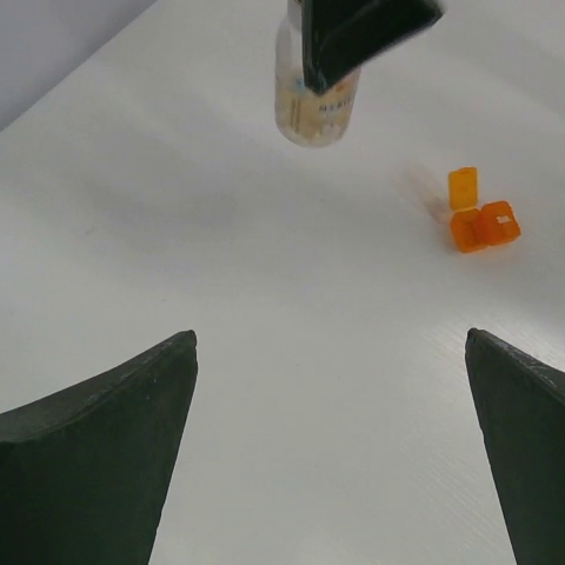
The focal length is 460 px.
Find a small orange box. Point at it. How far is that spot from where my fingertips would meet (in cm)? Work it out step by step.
Where the fingertips would meet: at (331, 340), depth ≈ 14.9 cm
Small orange box: at (499, 228), depth ≈ 43.8 cm
Ahead = object depth − fingertip depth = 43.8 − 14.9 = 28.9 cm
Right of the fingertips ≈ 15.7 cm
Down from the fingertips ≈ -7.2 cm
Distance = √(ahead² + right² + down²) = √(28.9² + 15.7² + (-7.2)²) = 33.7 cm
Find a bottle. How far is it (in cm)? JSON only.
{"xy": [313, 120], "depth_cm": 28.5}
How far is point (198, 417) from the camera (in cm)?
40.9
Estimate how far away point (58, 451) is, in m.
0.079
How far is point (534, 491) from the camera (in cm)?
9.5
